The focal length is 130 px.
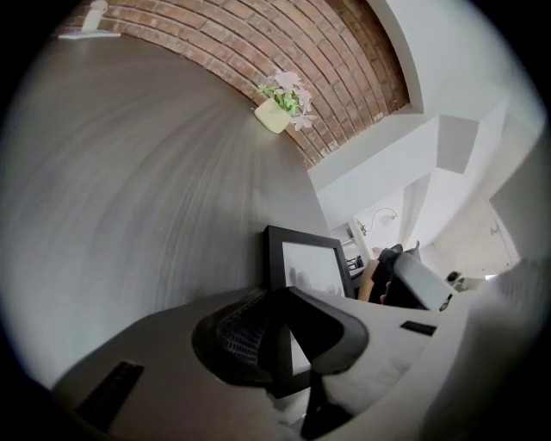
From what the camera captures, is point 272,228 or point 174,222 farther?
point 272,228

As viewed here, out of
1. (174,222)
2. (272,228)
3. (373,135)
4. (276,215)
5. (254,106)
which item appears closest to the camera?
(174,222)

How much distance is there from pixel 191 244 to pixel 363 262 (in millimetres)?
1216

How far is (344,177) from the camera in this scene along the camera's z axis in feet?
1.932

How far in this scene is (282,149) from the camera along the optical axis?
14.15 inches

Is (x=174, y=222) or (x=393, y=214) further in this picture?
(x=393, y=214)

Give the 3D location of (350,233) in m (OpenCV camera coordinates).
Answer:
(0.751, 0.126, 1.204)

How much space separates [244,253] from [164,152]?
0.381 feet

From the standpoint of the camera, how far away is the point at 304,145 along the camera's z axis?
631mm

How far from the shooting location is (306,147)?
641 millimetres

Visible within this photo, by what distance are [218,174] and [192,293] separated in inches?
4.41

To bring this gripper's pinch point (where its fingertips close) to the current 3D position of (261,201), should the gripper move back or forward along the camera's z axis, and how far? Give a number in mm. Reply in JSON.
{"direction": "forward", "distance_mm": 51}

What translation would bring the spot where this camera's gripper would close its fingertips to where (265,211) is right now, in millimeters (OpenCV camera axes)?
(-21, -66, 49)

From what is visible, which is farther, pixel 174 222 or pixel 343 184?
pixel 343 184

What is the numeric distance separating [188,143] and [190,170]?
42mm

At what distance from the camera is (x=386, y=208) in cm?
115.8

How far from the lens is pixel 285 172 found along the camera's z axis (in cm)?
27.5

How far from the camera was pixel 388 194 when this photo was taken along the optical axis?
706 mm

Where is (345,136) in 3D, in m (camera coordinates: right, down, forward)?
(0.377, -0.463, 0.585)

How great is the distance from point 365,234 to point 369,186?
2.642 ft

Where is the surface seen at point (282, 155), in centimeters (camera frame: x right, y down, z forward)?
(1.7, -17.8, 32.7)

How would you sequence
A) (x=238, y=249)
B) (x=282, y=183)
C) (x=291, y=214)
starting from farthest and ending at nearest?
(x=282, y=183)
(x=291, y=214)
(x=238, y=249)

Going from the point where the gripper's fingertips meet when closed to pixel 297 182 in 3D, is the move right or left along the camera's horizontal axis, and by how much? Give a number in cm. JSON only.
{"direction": "right", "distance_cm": 4.3}

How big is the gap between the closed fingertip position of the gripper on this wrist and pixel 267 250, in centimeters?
3.3

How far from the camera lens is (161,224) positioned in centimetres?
6.8

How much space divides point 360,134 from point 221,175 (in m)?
0.800

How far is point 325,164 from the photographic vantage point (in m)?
0.679
